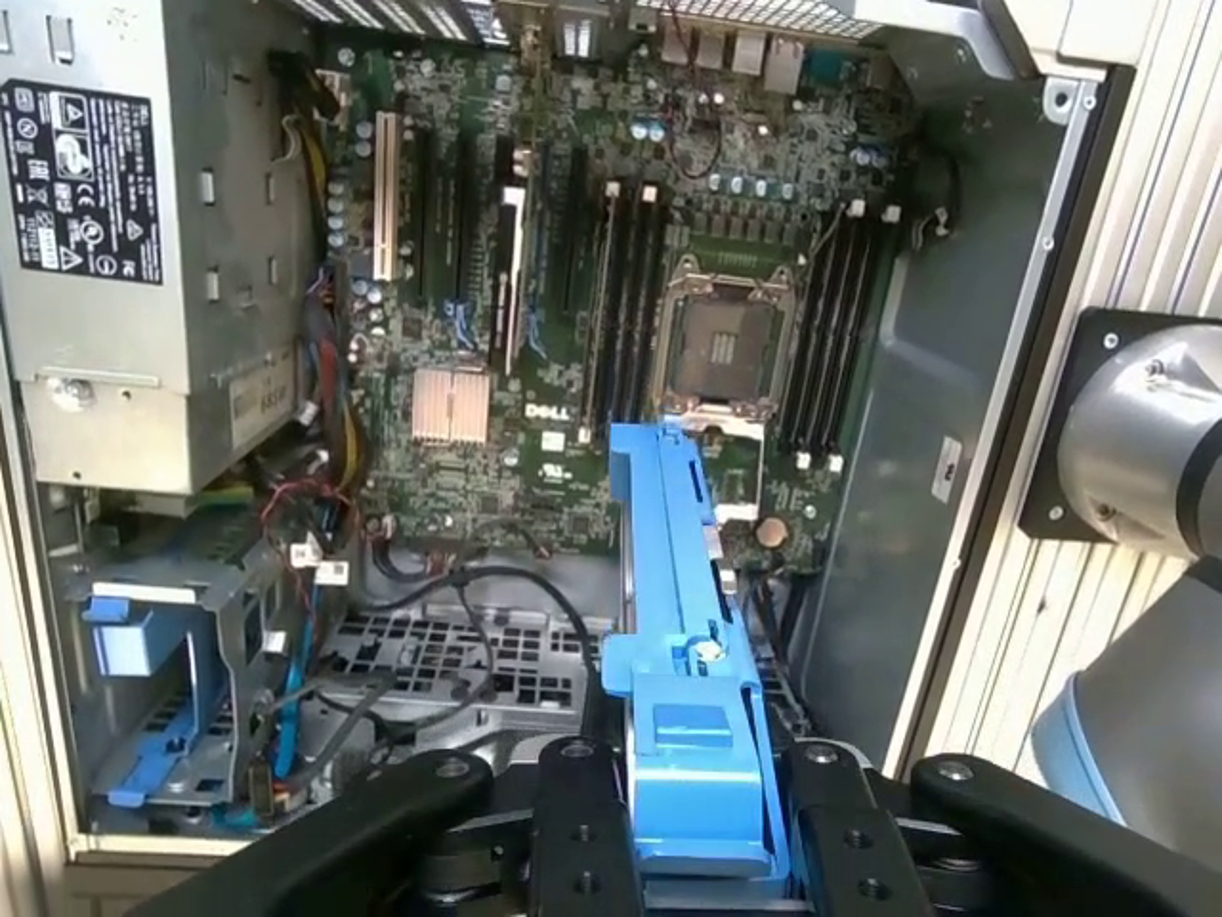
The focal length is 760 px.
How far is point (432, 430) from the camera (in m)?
0.46
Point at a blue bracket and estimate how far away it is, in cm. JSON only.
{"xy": [701, 774], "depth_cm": 10.8}
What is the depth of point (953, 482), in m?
0.36
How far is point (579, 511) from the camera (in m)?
0.49
